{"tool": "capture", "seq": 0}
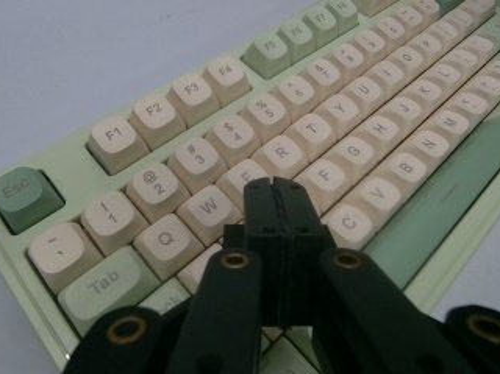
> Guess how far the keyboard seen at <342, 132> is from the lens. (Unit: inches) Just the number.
6.0
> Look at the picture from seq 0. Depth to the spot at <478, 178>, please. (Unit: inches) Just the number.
5.6
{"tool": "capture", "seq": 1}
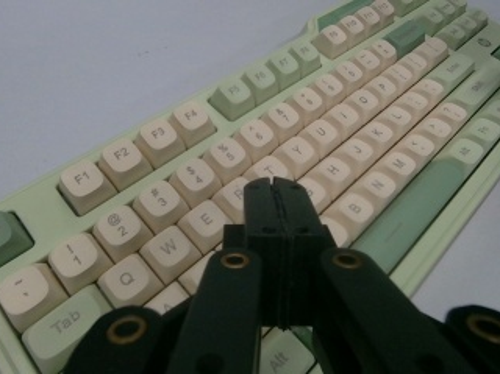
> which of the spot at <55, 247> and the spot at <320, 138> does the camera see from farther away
spot at <320, 138>
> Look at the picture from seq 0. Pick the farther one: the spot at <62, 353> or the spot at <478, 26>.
spot at <478, 26>
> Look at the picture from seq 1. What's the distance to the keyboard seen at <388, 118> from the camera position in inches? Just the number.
7.4
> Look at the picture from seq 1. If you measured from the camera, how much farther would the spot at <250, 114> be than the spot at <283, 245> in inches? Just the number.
4.2
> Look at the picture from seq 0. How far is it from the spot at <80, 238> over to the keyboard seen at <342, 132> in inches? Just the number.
4.5
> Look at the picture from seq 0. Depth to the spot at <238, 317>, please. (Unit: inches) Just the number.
2.2
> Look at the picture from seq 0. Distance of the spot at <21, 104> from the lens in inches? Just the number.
7.1
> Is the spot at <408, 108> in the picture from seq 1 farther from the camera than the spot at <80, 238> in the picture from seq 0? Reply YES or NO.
YES
